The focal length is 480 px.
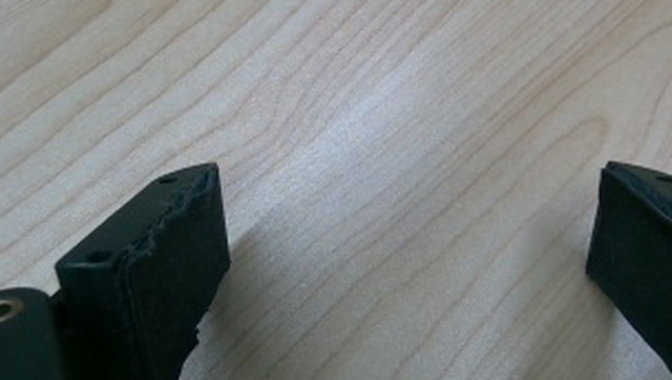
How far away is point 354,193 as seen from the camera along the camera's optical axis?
0.11m

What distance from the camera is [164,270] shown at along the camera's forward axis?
0.07 meters

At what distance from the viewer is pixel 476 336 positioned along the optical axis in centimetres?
9.3

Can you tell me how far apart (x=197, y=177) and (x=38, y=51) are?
0.08 metres

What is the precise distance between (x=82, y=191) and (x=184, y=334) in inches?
2.24

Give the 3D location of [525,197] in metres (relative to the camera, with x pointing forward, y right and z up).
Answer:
(0.105, 0.043, -0.002)

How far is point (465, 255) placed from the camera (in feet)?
0.33

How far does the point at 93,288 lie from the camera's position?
0.06 metres

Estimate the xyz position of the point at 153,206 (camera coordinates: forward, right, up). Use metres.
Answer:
(0.075, -0.027, -0.003)

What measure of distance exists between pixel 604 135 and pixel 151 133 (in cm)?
10.9

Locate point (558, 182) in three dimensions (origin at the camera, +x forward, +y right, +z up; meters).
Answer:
(0.106, 0.051, 0.002)

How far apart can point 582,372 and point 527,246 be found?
0.089ft

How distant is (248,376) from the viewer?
94mm

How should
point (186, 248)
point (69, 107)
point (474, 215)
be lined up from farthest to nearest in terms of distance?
point (69, 107), point (474, 215), point (186, 248)

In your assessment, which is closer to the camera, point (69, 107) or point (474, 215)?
point (474, 215)

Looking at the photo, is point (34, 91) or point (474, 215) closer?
point (474, 215)

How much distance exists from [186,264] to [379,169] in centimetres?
5.1

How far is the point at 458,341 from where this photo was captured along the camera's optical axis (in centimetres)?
9.3

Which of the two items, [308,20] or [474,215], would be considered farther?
[308,20]

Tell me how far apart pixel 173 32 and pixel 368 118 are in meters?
0.06

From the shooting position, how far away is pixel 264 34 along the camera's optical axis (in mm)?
131

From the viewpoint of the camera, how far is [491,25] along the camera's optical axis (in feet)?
0.42

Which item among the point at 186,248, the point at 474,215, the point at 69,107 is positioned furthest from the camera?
the point at 69,107
